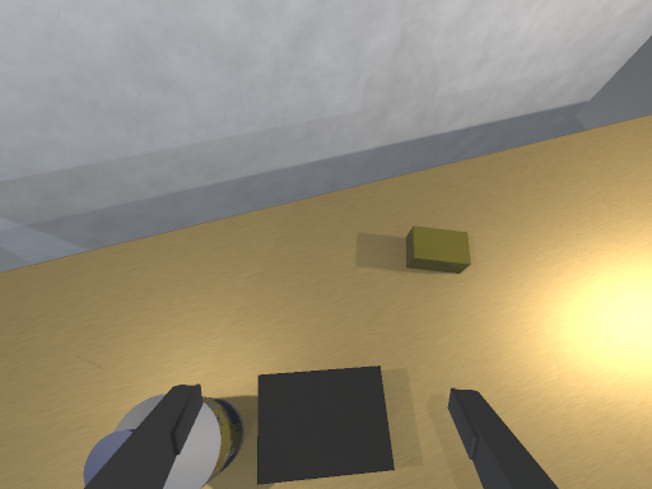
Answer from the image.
Is it a move to the right to line the TCP up with the bottle?
Options: No | Yes
No
Is it a move to the right to line the TCP up with the block near (437, 250)?
Options: No | Yes
Yes
Is it a move to the right to line the TCP up with pixel (518, 271)?
Options: No | Yes
Yes
Is it a move to the right to line the TCP up with pixel (238, 306)?
Options: Yes | No
No
How far away from the viewer does the box near (321, 424) sit?
Options: 18.3 cm | 28.6 cm
28.6 cm
From fingertips to pixel (339, 455), what's the distance?
Options: 21.3 cm | 37.9 cm
21.3 cm
